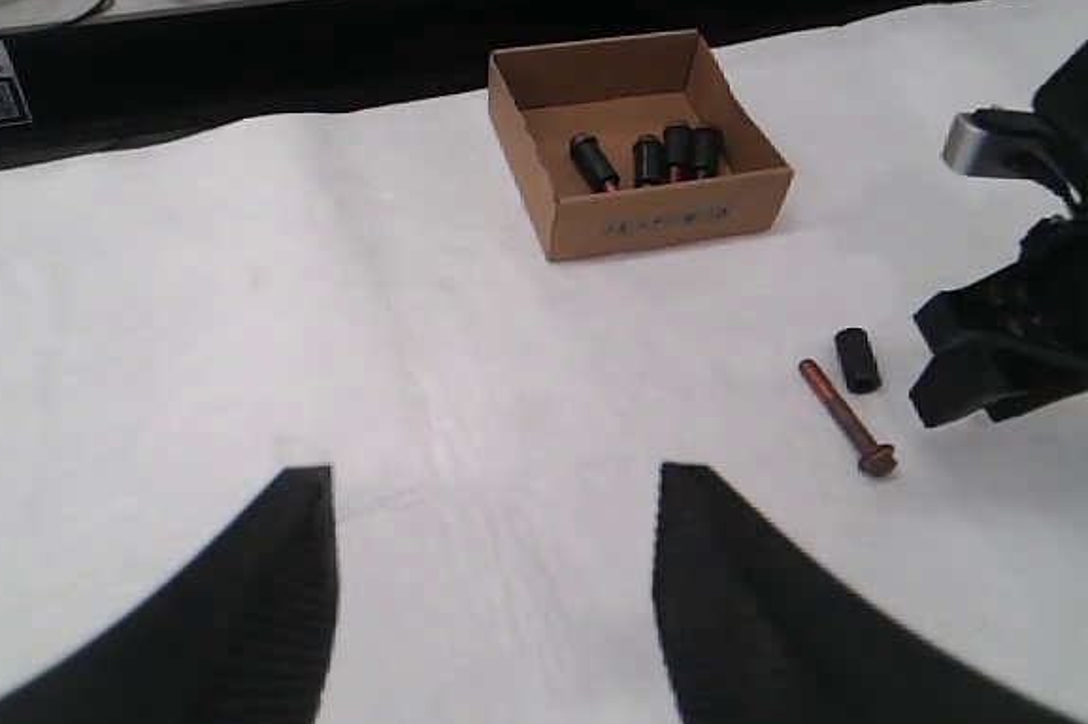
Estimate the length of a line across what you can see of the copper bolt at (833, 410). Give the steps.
Real span ≈ 6.9 cm
Edge pixels: (802, 376), (889, 472)
Apparent span = √((889 − 802)² + (472 − 376)²) = 130 px
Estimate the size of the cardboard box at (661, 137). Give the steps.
Real span ≈ 16.0 cm
Edge pixels: (508, 158), (754, 125)
Apparent span = √((754 − 508)² + (158 − 125)²) = 248 px
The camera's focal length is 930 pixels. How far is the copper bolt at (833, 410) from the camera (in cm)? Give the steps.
Distance from the camera = focal length × real span ÷ apparent span = 930 × 6.9 ÷ 130 = 49.4 cm
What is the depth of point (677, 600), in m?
0.11
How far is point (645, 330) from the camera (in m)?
0.55
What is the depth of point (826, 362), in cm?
54.0
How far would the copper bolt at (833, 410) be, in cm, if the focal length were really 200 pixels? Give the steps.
Distance from the camera = focal length × real span ÷ apparent span = 200 × 6.9 ÷ 130 = 10.6 cm
